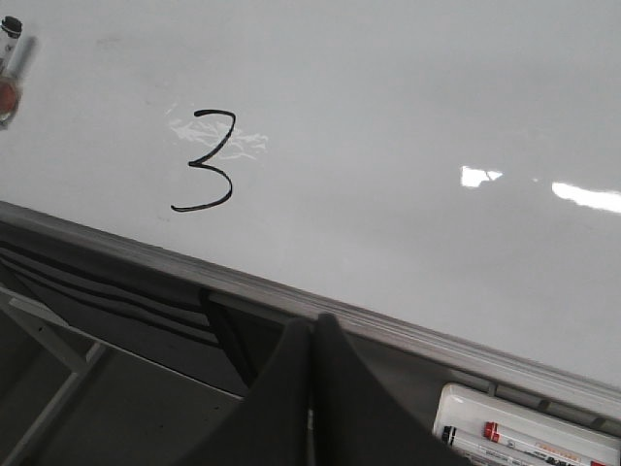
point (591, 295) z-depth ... 10.5 inches
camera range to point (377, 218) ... 12.2 inches
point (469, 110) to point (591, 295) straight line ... 4.9 inches
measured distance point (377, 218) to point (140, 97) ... 8.3 inches
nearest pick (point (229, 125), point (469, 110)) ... point (469, 110)
